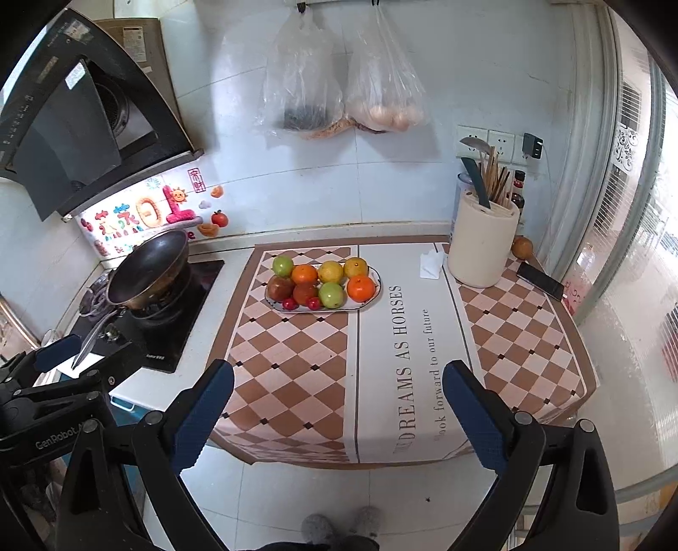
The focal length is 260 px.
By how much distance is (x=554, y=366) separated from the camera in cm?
40.7

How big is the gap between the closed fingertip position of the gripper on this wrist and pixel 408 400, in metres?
0.366

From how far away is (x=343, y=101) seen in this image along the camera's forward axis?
47.0cm

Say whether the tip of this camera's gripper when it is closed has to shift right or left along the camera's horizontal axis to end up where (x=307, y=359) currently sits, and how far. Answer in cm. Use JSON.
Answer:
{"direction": "left", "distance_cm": 6.2}

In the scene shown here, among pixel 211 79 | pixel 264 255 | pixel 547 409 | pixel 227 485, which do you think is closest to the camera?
pixel 547 409

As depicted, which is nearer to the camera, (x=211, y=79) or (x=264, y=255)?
(x=211, y=79)

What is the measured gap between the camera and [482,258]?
536 millimetres

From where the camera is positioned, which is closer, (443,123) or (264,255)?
(443,123)

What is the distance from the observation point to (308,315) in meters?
0.598

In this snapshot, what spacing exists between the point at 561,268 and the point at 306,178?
2.748 feet

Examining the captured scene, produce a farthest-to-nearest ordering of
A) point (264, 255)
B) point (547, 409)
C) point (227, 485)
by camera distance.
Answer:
point (227, 485) > point (264, 255) > point (547, 409)

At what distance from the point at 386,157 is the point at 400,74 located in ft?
0.807

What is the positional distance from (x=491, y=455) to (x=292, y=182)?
28.59 inches

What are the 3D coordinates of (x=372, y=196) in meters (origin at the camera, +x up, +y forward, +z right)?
(0.256, 0.701, 0.098)

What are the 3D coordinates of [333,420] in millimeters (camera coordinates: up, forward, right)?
(-235, 421, -7)

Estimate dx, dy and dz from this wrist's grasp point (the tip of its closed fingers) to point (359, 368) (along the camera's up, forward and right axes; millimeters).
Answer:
(-120, 362, 40)

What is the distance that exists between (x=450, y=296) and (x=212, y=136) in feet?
2.452

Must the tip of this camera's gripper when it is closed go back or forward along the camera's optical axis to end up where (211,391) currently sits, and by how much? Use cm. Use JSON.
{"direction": "back", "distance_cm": 3.8}

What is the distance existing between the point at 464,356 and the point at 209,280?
70.9 centimetres

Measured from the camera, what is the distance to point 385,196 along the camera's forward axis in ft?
2.289

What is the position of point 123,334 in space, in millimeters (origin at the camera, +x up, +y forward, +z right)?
(-145, 604, -669)

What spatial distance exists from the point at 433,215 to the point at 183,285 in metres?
0.749

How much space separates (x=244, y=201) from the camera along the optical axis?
72.1cm

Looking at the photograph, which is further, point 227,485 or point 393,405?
point 227,485

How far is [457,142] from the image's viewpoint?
55.9 cm

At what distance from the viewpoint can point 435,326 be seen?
53.7cm

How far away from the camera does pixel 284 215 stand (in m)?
0.758
